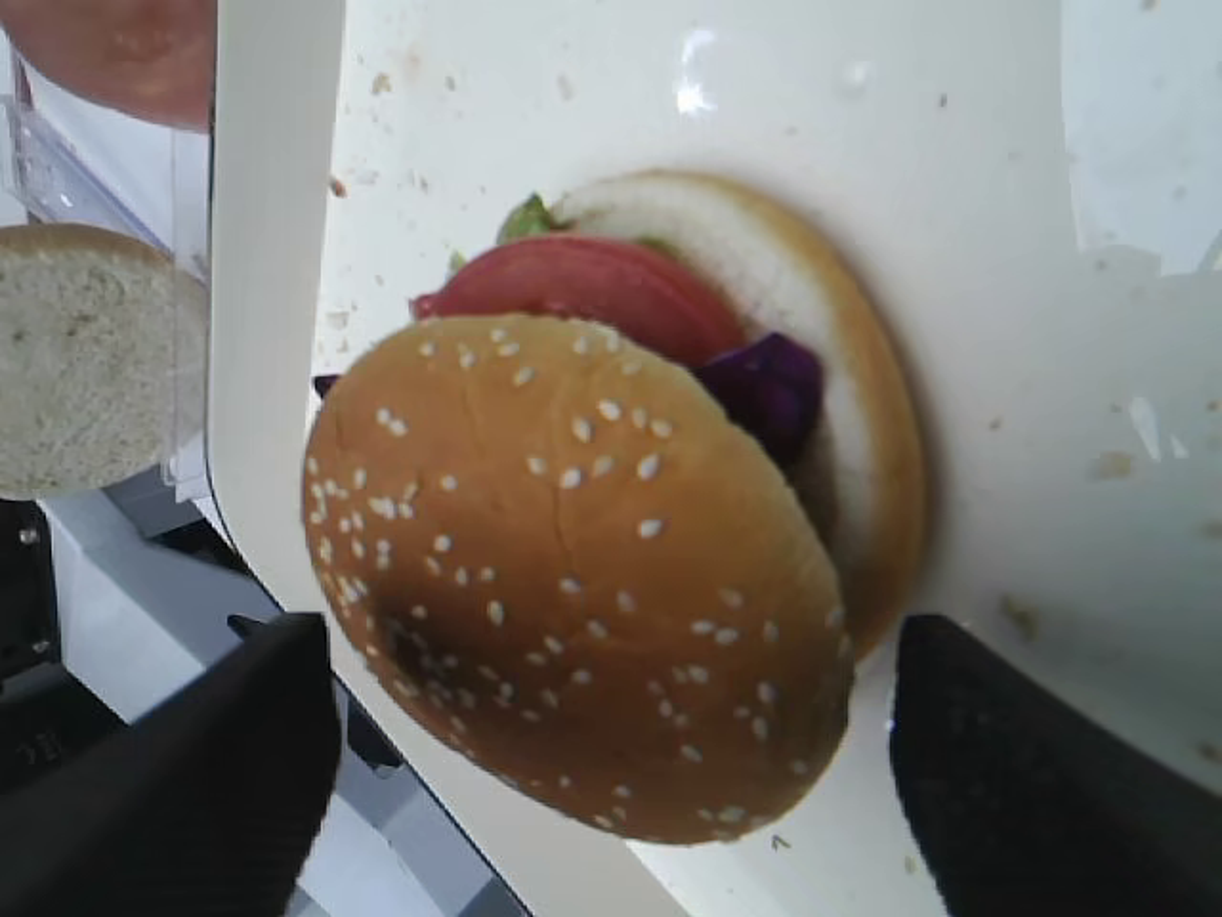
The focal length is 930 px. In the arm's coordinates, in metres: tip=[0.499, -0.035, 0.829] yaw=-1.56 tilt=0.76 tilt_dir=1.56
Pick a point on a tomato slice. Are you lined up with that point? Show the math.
Tomato slice: pixel (583, 287)
Spot straight below the gripper: (614, 687)
Offset right in the picture ≈ -0.025 m
Offset up in the picture ≈ 0.046 m
Picture right, in the arm's axes = (cos(yaw), sin(yaw)) = (cos(-1.56), sin(-1.56)) = (0.011, -1.000)
Picture up, in the arm's axes = (-sin(yaw), cos(yaw)) = (1.000, 0.011)
Move = offset right · picture right + offset up · picture up = -0.025 · (0.011, -1.000) + 0.046 · (1.000, 0.011) = (0.046, 0.026) m
Target = tip + move = (0.499, -0.035) + (0.046, 0.026) = (0.545, -0.009) m
Length of the move = √(0.046² + 0.026²) = 0.053 m
Lined up (within 0.02 m)? 0.053 ≥ 0.02, so no
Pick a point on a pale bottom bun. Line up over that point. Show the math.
Pale bottom bun: pixel (841, 402)
Spot straight below the gripper: (614, 687)
Offset right in the picture ≈ 0.010 m
Offset up in the picture ≈ 0.034 m
Picture right, in the arm's axes = (cos(yaw), sin(yaw)) = (cos(-1.56), sin(-1.56)) = (0.011, -1.000)
Picture up, in the arm's axes = (-sin(yaw), cos(yaw)) = (1.000, 0.011)
Move = offset right · picture right + offset up · picture up = 0.010 · (0.011, -1.000) + 0.034 · (1.000, 0.011) = (0.034, -0.010) m
Target = tip + move = (0.499, -0.035) + (0.034, -0.010) = (0.533, -0.045) m
Length of the move = √(0.034² + (-0.010)²) = 0.035 m
Lined up before moving (within 0.02 m)? 0.035 ≥ 0.02, so no
